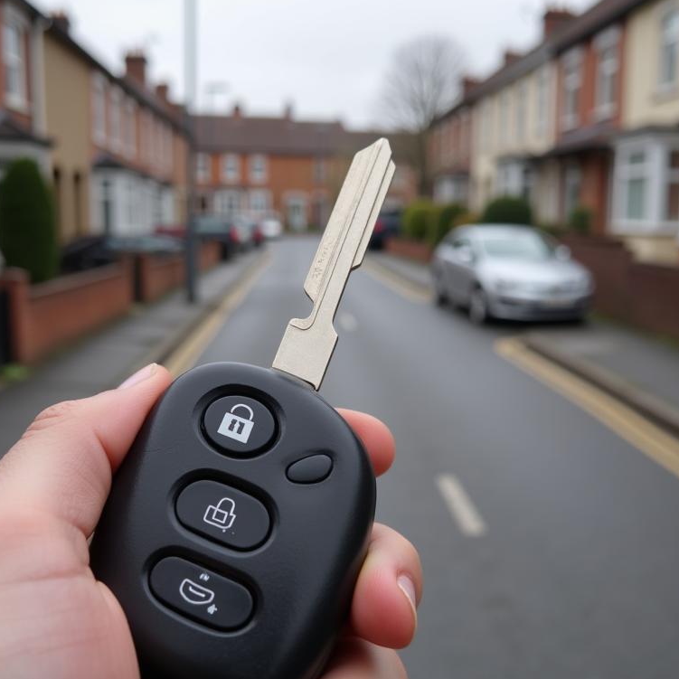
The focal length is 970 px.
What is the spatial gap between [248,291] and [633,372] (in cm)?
1153

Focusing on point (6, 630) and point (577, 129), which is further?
point (577, 129)

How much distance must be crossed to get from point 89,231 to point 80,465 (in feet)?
99.2

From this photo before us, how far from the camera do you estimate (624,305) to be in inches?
631

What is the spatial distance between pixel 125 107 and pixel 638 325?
26192 mm

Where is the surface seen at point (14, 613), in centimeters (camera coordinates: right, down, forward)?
(-36, 30, 106)

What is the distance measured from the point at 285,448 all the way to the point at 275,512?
8 cm

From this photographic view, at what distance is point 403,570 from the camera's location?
1.20 metres

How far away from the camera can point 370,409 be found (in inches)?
367

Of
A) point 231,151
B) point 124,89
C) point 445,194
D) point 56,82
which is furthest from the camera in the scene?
point 231,151

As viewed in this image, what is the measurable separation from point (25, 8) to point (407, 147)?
2855cm

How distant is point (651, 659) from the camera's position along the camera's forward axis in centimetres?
420

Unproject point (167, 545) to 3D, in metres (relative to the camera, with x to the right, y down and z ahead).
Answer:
(-0.20, 0.24, 1.12)

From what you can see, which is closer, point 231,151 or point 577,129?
point 577,129

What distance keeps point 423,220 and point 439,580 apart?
2684 cm

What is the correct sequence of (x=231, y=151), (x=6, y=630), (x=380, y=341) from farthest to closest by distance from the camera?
(x=231, y=151) > (x=380, y=341) > (x=6, y=630)

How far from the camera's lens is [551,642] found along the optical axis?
14.5 feet

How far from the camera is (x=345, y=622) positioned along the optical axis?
1.17 meters

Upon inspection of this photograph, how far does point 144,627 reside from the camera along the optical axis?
3.57 ft

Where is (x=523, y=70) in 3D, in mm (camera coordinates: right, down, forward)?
(6611, -9654, 35118)

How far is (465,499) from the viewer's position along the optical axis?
6685 mm

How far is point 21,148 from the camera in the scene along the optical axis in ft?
70.8

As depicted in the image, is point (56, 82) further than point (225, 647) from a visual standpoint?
Yes
